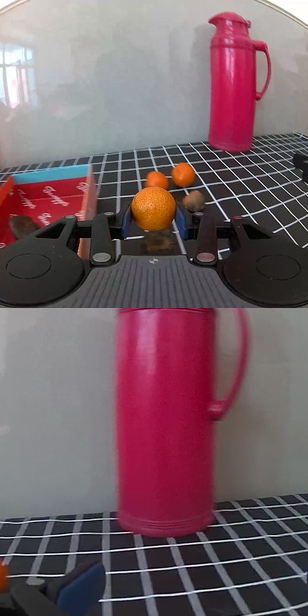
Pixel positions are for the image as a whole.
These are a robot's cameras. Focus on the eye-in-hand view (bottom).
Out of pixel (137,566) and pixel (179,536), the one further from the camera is pixel (179,536).
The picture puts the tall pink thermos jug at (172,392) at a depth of 39 centimeters.
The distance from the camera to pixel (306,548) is 37 centimeters.
